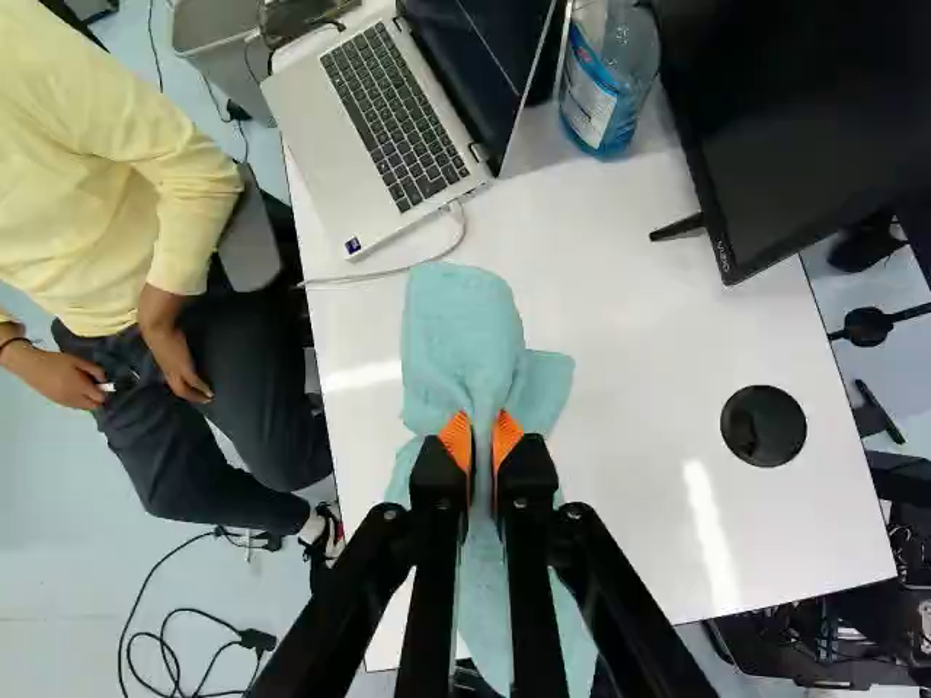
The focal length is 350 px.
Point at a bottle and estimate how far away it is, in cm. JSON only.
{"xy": [613, 51], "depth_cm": 31.8}
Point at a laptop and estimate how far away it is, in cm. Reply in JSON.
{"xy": [396, 117], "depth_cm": 45.9}
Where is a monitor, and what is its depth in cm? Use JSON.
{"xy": [800, 98], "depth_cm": 23.4}
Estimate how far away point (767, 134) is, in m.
0.271
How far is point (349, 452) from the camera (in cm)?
42.6
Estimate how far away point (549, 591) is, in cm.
9.7
